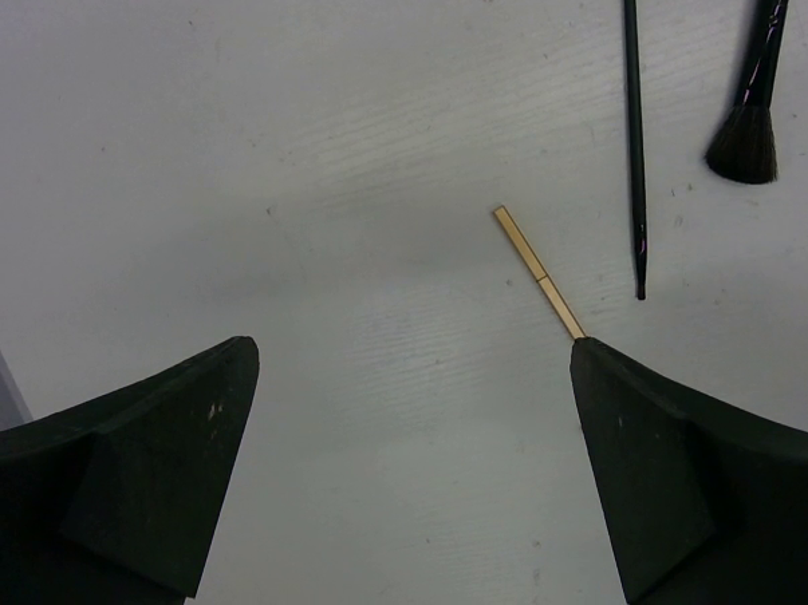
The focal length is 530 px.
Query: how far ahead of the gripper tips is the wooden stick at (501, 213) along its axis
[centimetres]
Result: 10.4
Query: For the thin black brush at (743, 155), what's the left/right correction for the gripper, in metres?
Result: right by 0.142
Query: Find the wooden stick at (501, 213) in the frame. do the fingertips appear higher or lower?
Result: Lower.
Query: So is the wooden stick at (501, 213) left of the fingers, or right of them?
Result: right
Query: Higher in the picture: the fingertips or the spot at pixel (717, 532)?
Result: The fingertips.
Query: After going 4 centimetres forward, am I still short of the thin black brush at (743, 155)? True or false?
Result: True.
